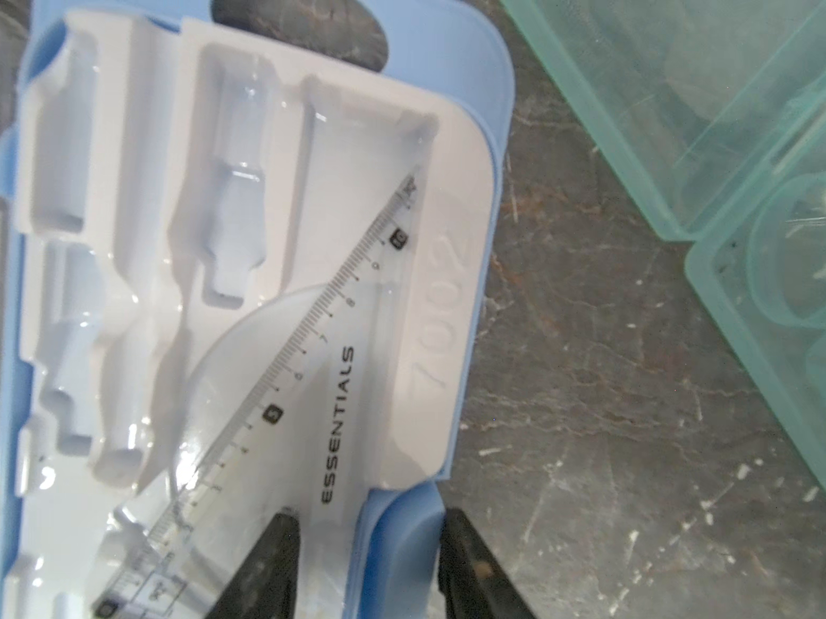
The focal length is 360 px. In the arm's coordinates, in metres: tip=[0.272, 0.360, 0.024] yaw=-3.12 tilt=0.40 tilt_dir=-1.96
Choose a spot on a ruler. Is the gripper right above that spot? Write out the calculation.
Ruler: at (143, 603)
Spot straight below the gripper: (377, 523)
Offset right in the image: about -0.056 m
Offset up in the image: about -0.011 m
Image right, in the arm's axes = (cos(yaw), sin(yaw)) = (cos(-3.12), sin(-3.12)) = (-1.000, -0.022)
Image up, in the arm's axes = (-sin(yaw), cos(yaw)) = (0.022, -1.000)
Move = offset right * image right + offset up * image up = -0.056 * (-1.000, -0.022) + (-0.011) * (0.022, -1.000) = (0.056, 0.012) m
Goal = tip + move = (0.272, 0.360) + (0.056, 0.012) = (0.328, 0.372) m
Length of the move = sqrt(0.056^2 + 0.012^2) = 0.057 m
Lined up (within 0.02 m)? 0.057 >= 0.02, so no
